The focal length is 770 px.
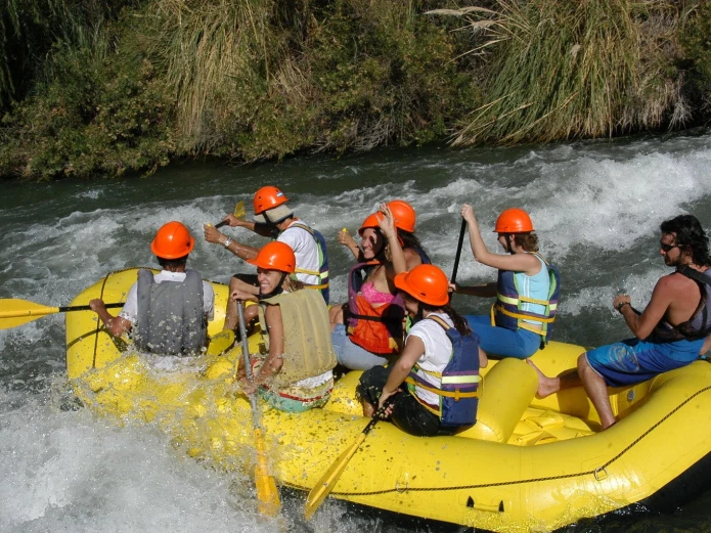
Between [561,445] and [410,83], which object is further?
[410,83]

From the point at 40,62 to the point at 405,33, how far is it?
595 cm

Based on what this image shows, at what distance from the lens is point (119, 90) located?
38.8 ft

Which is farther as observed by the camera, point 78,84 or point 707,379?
point 78,84

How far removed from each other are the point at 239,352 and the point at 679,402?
2656mm

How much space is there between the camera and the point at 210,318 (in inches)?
197

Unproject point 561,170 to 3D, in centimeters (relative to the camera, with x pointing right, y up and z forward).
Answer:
(263, 123, 986)

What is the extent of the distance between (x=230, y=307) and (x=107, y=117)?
7.77 m

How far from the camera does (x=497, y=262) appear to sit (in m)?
4.65

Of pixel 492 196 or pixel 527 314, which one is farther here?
pixel 492 196

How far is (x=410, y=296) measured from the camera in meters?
4.03

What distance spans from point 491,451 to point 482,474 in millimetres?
156

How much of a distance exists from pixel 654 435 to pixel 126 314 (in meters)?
3.08

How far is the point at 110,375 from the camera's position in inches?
193

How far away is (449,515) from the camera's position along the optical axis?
4.02m

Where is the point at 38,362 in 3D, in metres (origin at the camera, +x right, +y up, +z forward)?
(-2.79, -0.85, 6.70)

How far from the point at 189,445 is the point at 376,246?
1.70m

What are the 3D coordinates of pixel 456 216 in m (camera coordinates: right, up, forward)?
(1.21, 0.60, 9.22)

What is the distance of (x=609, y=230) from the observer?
8591 mm

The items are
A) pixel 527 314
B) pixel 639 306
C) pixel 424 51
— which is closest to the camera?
pixel 527 314

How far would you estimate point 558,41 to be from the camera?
36.1ft

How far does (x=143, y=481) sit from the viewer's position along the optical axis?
442cm

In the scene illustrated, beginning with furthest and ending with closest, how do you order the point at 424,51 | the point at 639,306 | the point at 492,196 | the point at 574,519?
the point at 424,51 → the point at 492,196 → the point at 639,306 → the point at 574,519
